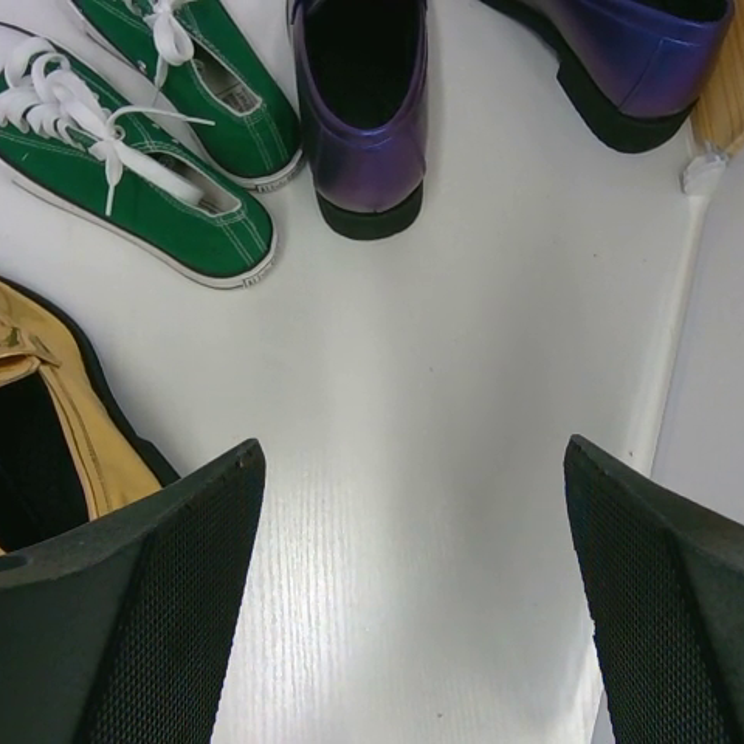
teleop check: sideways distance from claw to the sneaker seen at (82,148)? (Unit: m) left 0.199 meters
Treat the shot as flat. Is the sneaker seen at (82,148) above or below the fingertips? above
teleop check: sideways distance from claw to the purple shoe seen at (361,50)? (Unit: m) left 0.031 meters
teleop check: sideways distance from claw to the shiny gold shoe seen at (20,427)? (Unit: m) left 0.233 meters
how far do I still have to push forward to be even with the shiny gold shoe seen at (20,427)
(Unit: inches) 4.8 inches
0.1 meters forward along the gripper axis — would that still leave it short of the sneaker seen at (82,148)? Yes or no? yes
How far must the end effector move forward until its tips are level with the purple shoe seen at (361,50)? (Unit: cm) 30.6 centimeters
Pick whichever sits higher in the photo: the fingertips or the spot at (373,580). the fingertips
